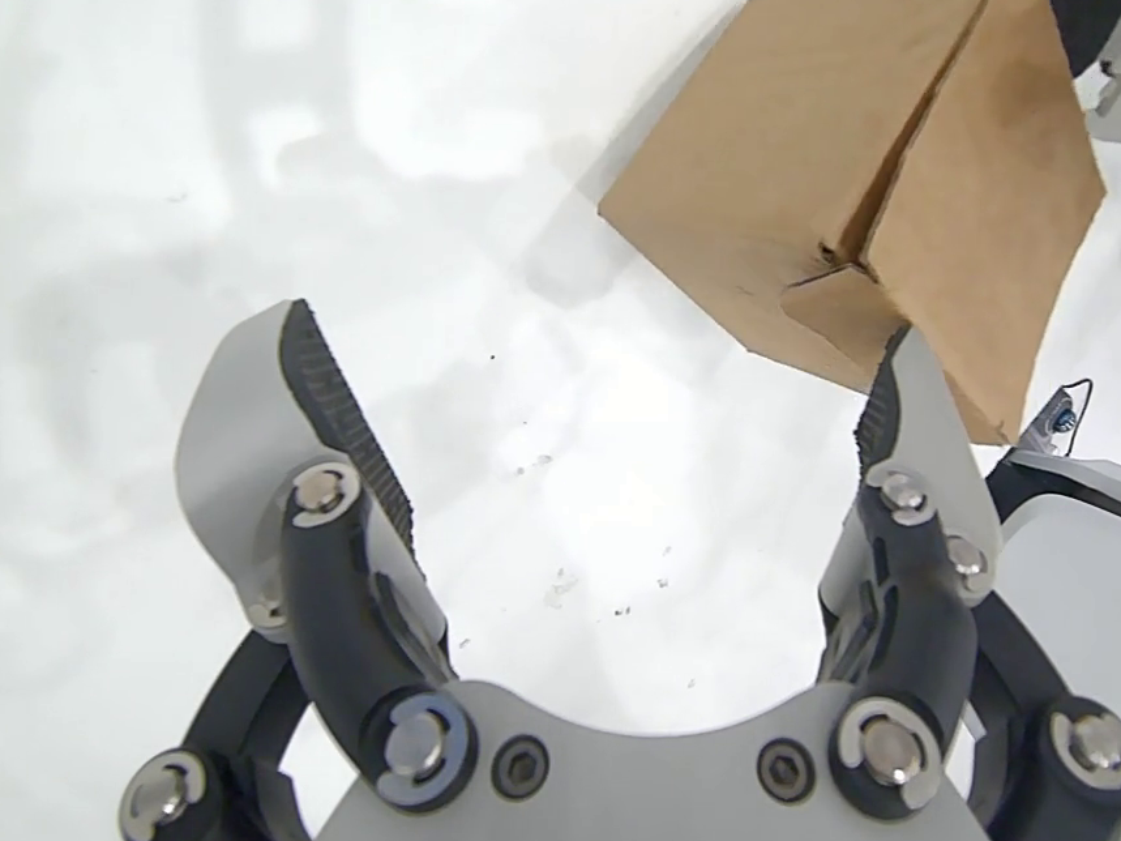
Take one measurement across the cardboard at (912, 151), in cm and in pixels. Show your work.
Real span: about 10.8 cm
Opposite edges: (699, 66), (1089, 222)
Span in pixels = sqrt((1089 - 699)^2 + (222 - 66)^2) = 420 px
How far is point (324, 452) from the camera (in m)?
0.084
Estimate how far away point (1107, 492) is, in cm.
46.0
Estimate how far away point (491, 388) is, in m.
0.201
